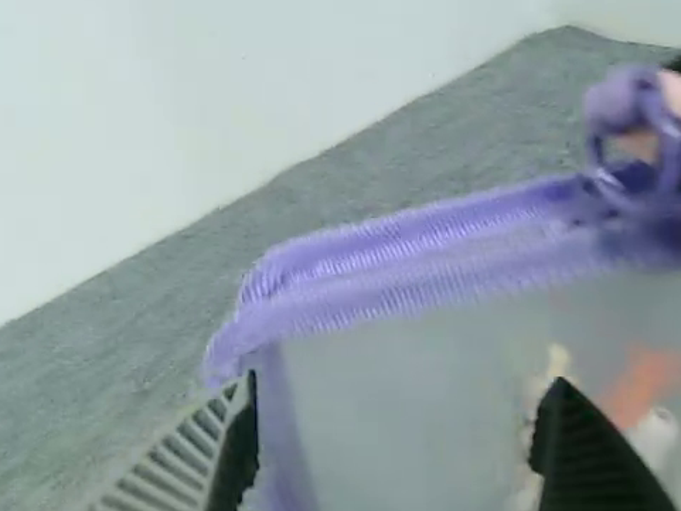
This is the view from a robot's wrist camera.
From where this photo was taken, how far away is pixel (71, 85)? around 50.9 cm
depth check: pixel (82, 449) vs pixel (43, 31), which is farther pixel (43, 31)
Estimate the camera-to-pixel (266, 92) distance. around 62.9 cm
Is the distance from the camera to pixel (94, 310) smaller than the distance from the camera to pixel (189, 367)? no
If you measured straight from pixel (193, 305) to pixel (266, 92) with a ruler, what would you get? around 23.7 cm
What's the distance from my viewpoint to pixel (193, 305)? around 51.0 cm
